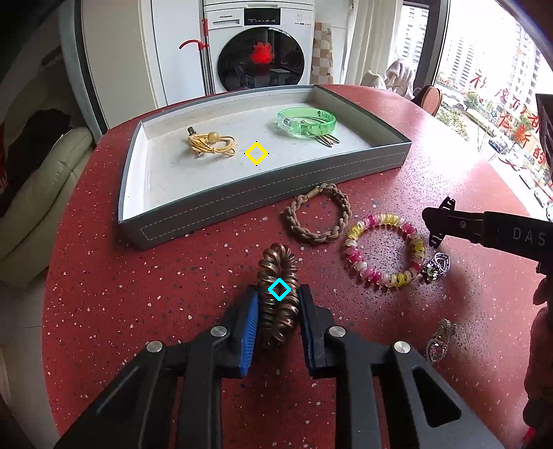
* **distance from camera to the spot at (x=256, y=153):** 8 inches
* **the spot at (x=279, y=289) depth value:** 4 inches
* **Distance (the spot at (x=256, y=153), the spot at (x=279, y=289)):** 6 inches
